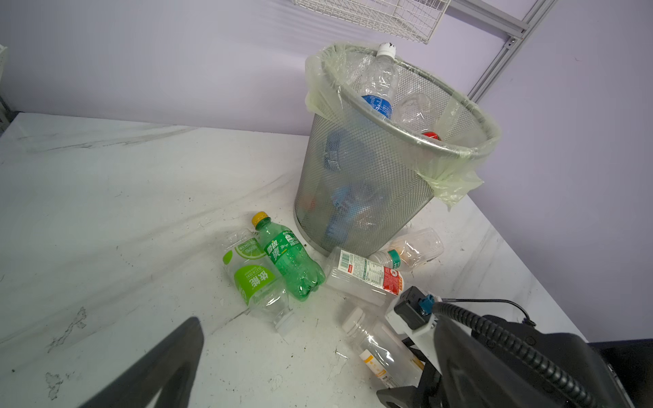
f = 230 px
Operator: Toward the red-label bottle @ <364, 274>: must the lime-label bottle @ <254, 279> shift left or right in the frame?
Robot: right
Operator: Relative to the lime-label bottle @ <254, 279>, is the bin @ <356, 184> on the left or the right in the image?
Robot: right
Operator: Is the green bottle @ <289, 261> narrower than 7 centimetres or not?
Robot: yes
